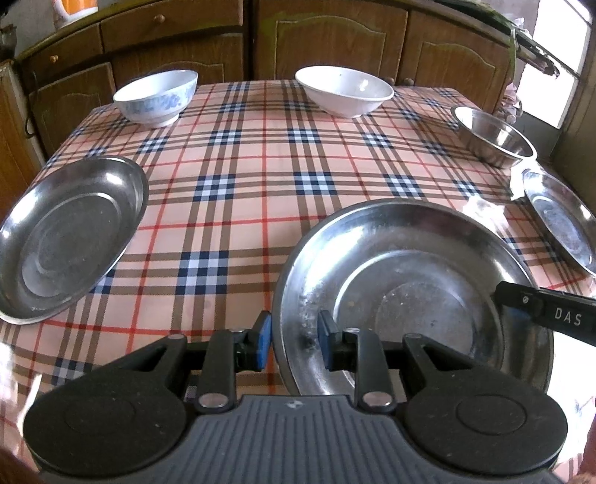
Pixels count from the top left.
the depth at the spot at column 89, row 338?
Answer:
16.1 cm
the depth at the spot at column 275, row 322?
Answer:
14.6 cm
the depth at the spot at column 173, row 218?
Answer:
23.7 cm
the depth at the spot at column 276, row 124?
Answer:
35.1 cm
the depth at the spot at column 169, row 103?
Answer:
29.9 cm
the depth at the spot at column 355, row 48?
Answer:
53.5 cm
